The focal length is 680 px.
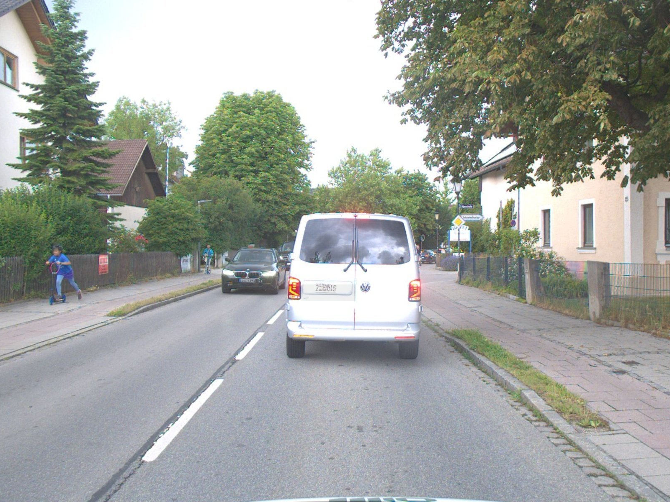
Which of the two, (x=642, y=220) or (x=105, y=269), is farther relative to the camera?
(x=105, y=269)

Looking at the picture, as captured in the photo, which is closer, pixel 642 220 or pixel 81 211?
pixel 642 220

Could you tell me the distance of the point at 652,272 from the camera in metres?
19.2

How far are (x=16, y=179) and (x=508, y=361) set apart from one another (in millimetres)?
19272

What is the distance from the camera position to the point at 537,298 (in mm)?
17238

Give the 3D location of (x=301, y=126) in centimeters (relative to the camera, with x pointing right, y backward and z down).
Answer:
(-302, -6125, -1080)

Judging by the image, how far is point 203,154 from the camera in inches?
2250

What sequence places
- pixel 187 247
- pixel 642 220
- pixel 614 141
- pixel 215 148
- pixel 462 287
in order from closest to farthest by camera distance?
pixel 614 141, pixel 642 220, pixel 462 287, pixel 187 247, pixel 215 148

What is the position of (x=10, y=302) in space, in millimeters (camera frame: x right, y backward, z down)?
(-7643, -16089, 1162)

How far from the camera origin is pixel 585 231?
2254 centimetres

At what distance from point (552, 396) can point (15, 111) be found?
81.3 ft

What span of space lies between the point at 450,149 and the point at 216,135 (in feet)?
157

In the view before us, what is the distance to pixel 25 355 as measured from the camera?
9.84 meters

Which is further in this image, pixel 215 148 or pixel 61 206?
pixel 215 148

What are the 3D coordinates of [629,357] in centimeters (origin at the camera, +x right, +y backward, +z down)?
(379, -865, 131)

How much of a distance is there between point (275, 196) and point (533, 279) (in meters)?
40.6

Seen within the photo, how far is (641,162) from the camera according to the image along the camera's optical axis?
11.5m

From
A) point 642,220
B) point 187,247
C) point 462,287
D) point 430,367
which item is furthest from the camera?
point 187,247

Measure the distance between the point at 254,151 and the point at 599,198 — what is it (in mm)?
38699

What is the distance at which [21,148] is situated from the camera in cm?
2701

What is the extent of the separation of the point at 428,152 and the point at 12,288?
33.5 feet

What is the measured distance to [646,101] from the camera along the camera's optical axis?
495 inches

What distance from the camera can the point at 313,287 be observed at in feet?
28.8
